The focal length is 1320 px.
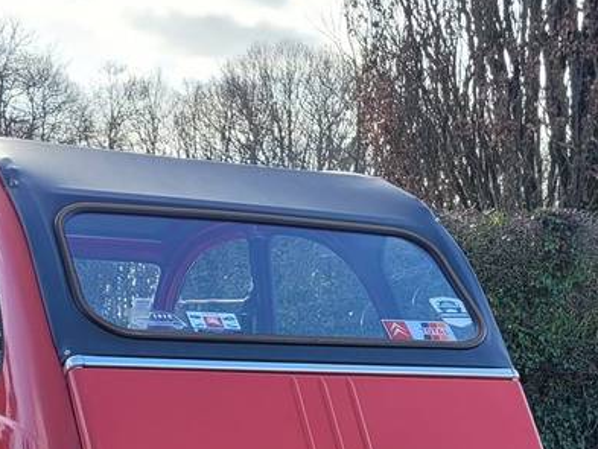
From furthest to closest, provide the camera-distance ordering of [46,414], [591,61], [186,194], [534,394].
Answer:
[591,61] → [534,394] → [186,194] → [46,414]

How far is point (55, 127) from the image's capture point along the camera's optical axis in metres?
46.6

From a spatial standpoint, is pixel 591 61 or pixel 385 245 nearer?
pixel 385 245

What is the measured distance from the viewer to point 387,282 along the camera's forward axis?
3.99m

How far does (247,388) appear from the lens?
3.34 metres

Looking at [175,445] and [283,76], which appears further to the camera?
[283,76]

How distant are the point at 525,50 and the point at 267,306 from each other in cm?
1291

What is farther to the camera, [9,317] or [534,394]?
[534,394]

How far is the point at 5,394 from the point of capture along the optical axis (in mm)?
3202

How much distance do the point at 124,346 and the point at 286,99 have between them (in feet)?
159

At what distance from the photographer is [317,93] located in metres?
50.3

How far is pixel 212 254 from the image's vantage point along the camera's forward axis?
381cm

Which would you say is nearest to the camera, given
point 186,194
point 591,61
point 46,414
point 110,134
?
point 46,414

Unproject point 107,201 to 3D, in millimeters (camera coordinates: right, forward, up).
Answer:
(-520, 3595, 62)

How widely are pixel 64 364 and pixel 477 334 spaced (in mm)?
1349

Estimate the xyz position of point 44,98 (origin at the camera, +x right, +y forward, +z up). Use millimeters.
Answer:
(-9121, 47251, 4528)

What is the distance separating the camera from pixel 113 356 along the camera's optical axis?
10.5 ft

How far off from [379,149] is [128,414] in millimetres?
14617

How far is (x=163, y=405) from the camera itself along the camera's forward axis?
3177mm

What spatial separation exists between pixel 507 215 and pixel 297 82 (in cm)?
3889

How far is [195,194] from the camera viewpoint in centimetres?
378

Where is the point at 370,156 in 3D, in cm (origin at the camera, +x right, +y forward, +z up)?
(100, 1845, 96)

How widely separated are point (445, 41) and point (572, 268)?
461cm
